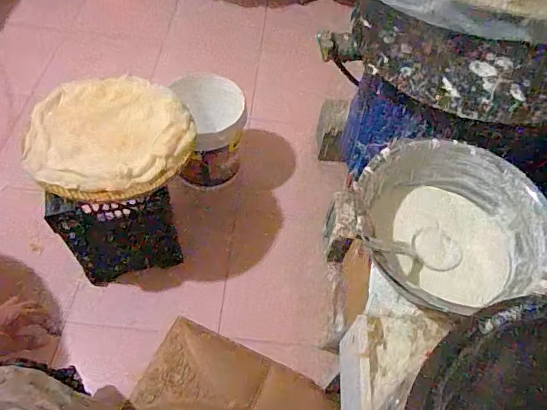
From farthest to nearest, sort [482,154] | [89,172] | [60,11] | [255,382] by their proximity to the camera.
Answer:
1. [60,11]
2. [255,382]
3. [89,172]
4. [482,154]

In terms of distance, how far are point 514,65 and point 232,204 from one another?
3.479 ft

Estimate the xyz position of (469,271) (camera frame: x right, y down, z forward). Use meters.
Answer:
(0.428, 0.145, 0.946)

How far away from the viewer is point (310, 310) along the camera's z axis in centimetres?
147.4

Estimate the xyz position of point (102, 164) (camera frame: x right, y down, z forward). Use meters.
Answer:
(-0.455, -0.107, 1.159)

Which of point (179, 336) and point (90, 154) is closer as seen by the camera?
point (90, 154)

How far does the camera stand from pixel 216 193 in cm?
173.3

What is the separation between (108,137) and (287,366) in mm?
867

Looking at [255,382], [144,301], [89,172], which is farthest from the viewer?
[144,301]

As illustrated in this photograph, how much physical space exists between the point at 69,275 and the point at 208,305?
494mm

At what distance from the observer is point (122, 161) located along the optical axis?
1173mm

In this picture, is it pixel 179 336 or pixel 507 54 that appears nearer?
pixel 507 54

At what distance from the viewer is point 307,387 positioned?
4.269ft

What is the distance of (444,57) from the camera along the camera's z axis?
104.4 centimetres

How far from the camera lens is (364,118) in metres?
1.288

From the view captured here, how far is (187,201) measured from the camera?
167.8 centimetres

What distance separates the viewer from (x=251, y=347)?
4.572 ft

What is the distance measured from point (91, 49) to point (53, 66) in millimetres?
218

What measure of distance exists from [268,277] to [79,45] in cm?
173.2

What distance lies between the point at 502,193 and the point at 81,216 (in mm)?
1053

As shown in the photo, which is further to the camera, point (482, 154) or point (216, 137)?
point (216, 137)

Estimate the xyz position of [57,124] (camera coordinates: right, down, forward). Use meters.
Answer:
(-0.609, -0.228, 1.226)

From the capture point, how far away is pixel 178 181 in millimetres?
1690
